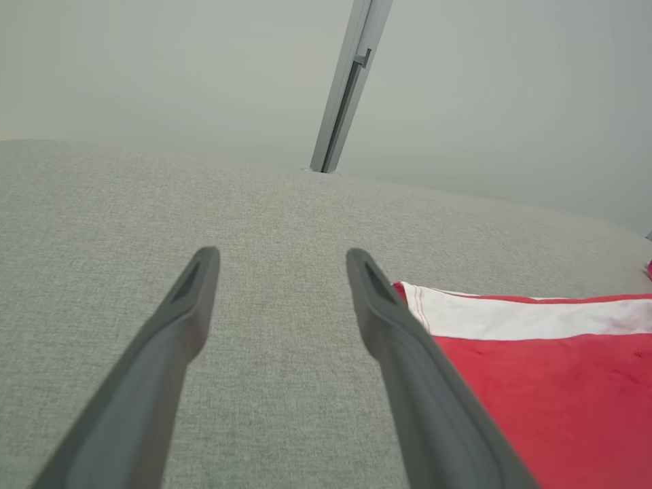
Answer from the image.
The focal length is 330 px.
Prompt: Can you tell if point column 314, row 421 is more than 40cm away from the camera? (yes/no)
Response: No

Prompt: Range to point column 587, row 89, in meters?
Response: 0.745m

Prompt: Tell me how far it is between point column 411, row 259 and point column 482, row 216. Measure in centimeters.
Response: 18.8cm

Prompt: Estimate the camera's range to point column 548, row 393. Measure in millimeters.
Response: 238mm

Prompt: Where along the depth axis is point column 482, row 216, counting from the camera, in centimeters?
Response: 45.8cm

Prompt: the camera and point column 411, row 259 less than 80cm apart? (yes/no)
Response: Yes

